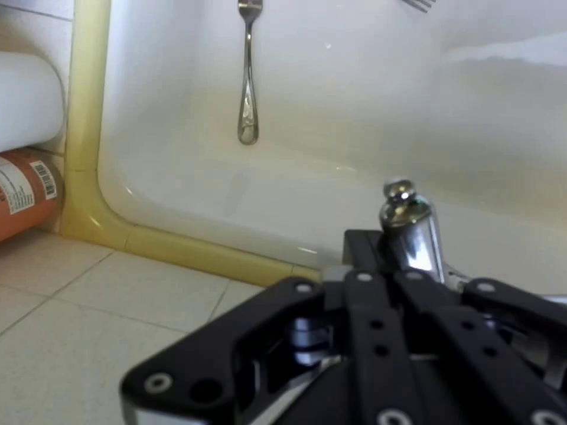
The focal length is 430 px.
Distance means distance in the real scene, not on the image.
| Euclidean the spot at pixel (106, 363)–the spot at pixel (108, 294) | 7.8cm |
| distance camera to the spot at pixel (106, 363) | 25.5cm |
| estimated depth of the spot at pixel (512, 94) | 47.6cm |
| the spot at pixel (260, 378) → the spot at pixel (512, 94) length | 48.1cm |
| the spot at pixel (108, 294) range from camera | 32.2cm |
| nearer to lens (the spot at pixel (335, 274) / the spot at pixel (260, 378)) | the spot at pixel (260, 378) |
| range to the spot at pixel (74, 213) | 38.9cm |
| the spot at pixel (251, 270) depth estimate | 38.9cm |
